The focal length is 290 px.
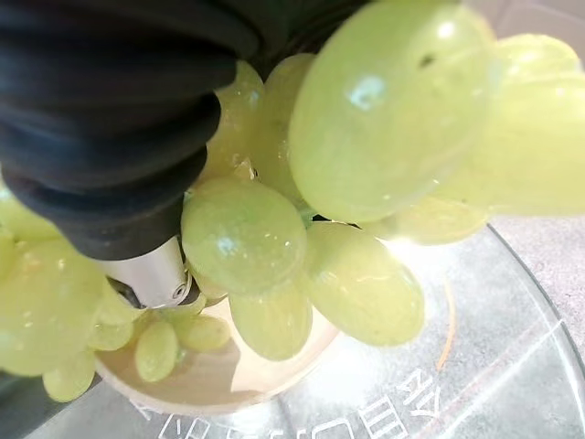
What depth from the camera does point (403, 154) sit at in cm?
5.4

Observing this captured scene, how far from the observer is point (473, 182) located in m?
0.063

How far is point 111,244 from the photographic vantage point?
6.5cm

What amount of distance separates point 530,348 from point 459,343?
6.00 inches

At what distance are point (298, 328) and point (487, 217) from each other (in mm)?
66

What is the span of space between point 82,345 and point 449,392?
2.199ft

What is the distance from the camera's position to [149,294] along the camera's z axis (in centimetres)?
8.3

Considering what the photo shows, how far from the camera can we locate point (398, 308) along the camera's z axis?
0.086 m

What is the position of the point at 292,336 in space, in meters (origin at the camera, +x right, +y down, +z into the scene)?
(0.005, 0.036, 0.101)

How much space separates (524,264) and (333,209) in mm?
851

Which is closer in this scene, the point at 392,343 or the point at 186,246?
the point at 186,246

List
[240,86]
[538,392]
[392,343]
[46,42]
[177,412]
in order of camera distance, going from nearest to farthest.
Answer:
[46,42]
[240,86]
[392,343]
[177,412]
[538,392]

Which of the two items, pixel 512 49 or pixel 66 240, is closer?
pixel 512 49

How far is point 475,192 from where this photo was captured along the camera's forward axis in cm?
6.5

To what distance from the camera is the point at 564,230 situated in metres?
0.750

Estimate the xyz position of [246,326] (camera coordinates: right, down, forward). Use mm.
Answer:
(-11, 31, 97)

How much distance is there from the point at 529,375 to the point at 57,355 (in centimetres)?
79.3

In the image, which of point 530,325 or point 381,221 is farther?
point 530,325

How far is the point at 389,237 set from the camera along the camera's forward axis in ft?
0.307

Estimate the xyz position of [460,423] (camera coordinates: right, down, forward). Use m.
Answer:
(0.336, 0.351, 0.538)

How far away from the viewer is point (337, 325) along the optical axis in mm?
94

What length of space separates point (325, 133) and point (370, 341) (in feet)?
0.219

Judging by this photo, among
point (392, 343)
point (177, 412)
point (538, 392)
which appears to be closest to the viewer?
point (392, 343)
